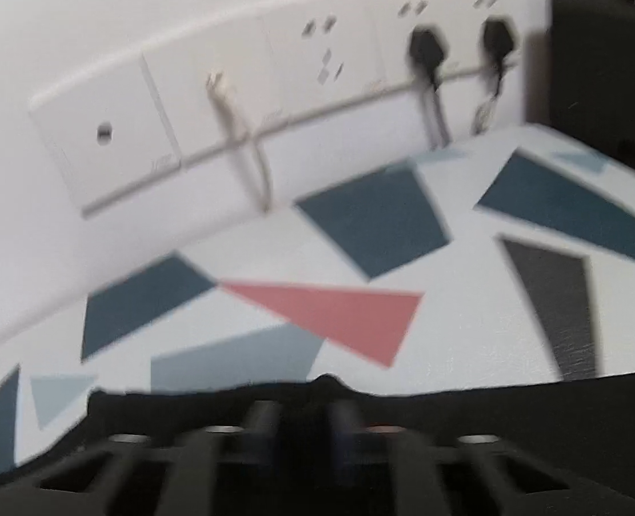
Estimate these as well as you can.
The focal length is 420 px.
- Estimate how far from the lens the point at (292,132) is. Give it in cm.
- 32.2 cm.
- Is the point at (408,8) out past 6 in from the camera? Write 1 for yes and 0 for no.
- 1
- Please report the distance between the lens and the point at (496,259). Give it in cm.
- 24.0 cm.
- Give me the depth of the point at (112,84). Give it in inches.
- 9.8 in.
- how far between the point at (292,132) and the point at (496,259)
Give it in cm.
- 17.8 cm.
